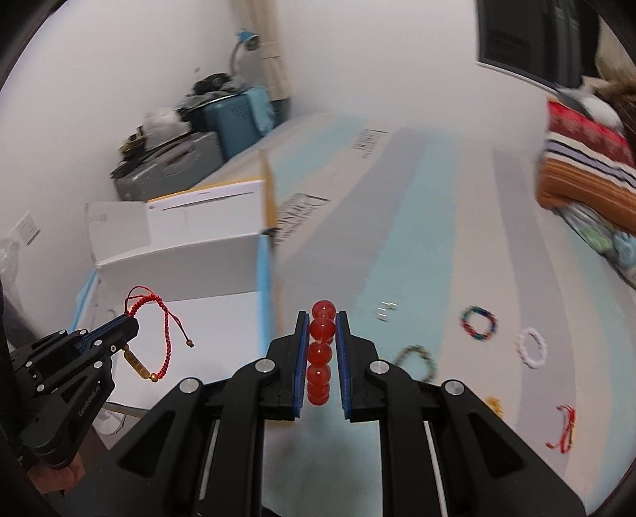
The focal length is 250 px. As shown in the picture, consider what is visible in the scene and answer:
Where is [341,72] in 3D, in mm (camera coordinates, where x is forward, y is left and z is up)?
(948, -82, 921)

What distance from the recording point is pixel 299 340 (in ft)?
0.311

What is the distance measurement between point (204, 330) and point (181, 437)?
0.361m

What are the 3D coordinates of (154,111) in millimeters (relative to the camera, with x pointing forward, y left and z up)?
(656, 670, 579)

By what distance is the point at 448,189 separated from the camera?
0.656 meters

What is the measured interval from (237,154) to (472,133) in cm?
110.3

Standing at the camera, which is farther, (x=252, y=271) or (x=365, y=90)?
(x=365, y=90)

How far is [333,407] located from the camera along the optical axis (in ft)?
0.890

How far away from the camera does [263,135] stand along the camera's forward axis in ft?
3.640

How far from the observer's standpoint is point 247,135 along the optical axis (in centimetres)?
102.5

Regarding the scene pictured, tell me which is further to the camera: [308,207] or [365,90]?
[365,90]

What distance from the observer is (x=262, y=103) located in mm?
1015

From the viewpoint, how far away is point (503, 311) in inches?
13.62

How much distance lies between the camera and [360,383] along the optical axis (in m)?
0.071

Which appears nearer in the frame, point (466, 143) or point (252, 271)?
point (252, 271)

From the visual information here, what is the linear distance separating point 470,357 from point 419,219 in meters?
0.352

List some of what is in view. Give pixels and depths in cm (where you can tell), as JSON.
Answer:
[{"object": "bed", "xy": [457, 222], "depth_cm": 54.2}, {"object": "plain white wall", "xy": [357, 60], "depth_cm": 87.3}, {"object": "grey case", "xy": [175, 163], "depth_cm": 74.9}, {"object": "blue desk lamp", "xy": [245, 40]}, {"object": "teal suitcase", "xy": [235, 119], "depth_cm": 92.4}]

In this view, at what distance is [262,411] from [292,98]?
1452mm
